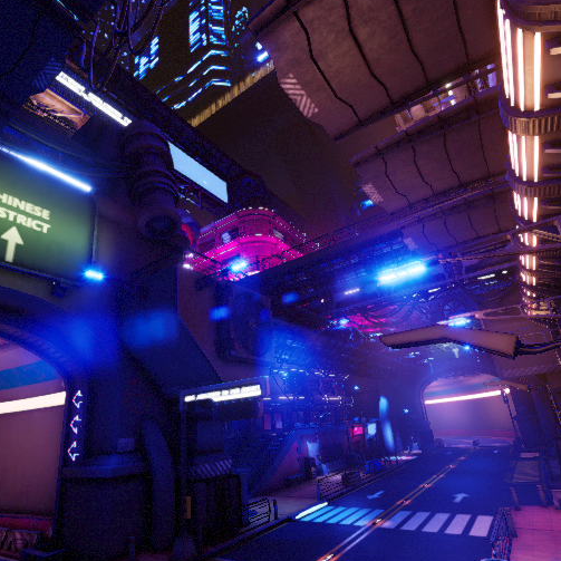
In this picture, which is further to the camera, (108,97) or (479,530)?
(108,97)

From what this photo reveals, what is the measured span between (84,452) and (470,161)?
21969mm

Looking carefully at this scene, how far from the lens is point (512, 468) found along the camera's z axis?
3311 centimetres

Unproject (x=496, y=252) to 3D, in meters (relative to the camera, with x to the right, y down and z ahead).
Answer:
(3.22, -0.39, 5.60)

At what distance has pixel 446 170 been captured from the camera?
1227 cm

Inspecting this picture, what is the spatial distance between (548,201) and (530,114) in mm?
2598

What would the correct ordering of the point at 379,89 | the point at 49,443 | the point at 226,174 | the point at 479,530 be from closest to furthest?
the point at 379,89 → the point at 479,530 → the point at 49,443 → the point at 226,174

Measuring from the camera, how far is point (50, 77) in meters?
10.8

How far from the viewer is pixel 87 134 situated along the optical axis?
2568 centimetres

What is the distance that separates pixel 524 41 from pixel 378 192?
8888mm

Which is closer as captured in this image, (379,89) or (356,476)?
(379,89)

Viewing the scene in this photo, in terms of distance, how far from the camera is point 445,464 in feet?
128

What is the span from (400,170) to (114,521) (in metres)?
19.2

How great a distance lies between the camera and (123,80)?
1700 inches

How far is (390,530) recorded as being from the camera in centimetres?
1752

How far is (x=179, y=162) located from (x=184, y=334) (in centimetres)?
3992

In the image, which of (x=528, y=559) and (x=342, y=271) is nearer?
(x=528, y=559)

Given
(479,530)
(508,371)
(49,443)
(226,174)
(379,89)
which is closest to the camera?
(379,89)

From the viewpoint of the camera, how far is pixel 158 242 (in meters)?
24.0

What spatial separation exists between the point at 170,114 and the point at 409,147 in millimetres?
46688

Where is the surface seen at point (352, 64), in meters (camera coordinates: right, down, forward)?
(1.57, -4.76, 8.40)

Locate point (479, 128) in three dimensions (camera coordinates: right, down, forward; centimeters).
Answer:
(549, -418, 1065)

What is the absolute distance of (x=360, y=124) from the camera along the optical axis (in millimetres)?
9921
